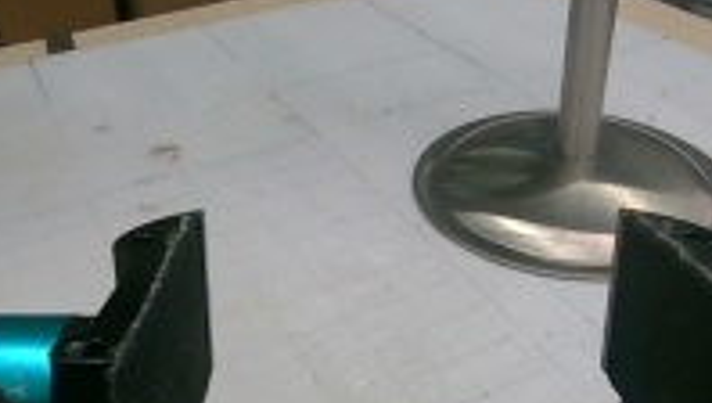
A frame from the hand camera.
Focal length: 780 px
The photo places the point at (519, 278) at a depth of 31.8 centimetres.
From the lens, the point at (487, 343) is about 28.7 centimetres away.
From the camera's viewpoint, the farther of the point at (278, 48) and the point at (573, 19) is the point at (278, 48).
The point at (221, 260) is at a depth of 33.6 centimetres.
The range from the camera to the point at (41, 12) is 170.6 centimetres.
